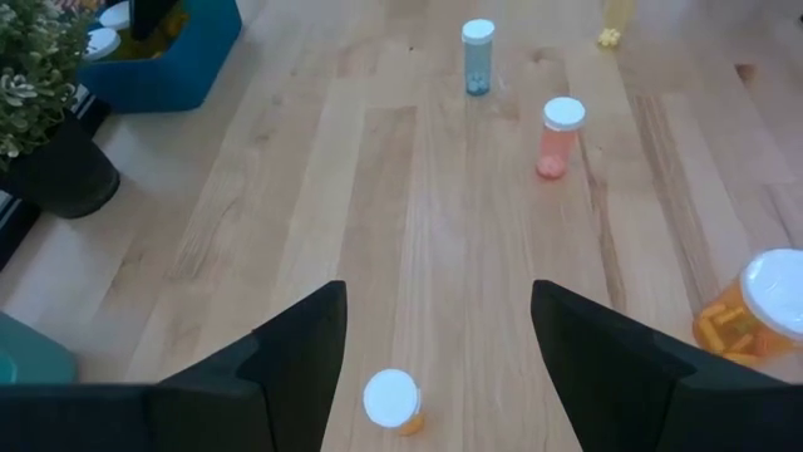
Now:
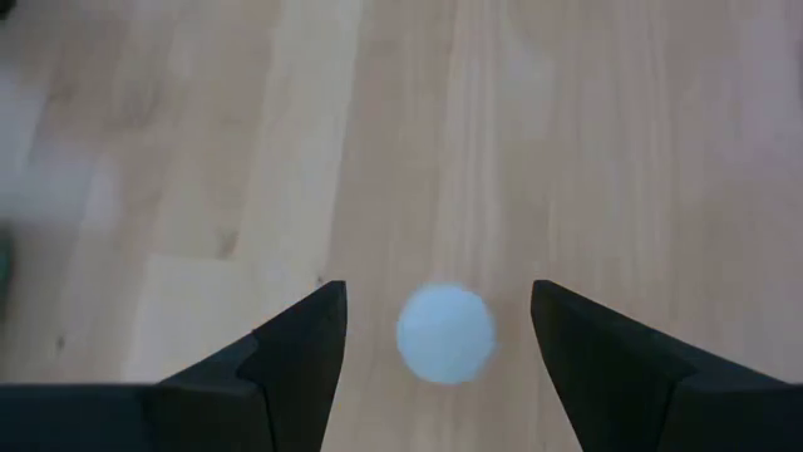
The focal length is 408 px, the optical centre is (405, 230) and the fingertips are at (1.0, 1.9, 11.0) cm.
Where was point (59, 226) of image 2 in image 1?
[118, 355]
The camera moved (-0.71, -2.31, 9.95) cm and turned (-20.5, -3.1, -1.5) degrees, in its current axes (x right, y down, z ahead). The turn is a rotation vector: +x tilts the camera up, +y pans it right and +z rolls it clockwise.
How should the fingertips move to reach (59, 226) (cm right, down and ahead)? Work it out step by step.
Match in image 1: (118, 355)
Lens distortion: small
With the camera's turn undone = (118, 355) rotated by (20.5, 3.1, 1.5) degrees = (159, 197)
Disparity in x = 159 - 59 = 100 px
Pixels from centre = 159 - 405 = -246 px
Depth = (focal length * move right - pixels from centre * move ahead) / disparity = (408 * (-0.71) - (-246) * 9.95) / 100 = (-289.68 - (-2447.7)) / 100 = 2158.02 / 100 = 21.6 cm
Right of the camera ~ -18.6 cm
Down from the camera ~ -0.2 cm
Offset = (right, down, depth) - fingertips = (-18.6, -0.2, 21.6) - (1.0, 1.9, 11.0) = (-19.6, -2.1, 10.6) cm
If I closed now, would that point be between the fingertips? no
